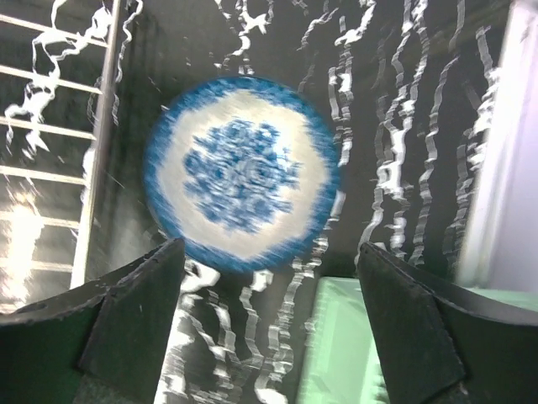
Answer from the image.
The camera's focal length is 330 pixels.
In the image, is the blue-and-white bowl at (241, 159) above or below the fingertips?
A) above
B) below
A
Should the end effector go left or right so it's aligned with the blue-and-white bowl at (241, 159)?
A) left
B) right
A
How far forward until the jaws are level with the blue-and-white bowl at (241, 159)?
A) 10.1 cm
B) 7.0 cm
A
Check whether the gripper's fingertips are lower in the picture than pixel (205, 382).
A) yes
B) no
B
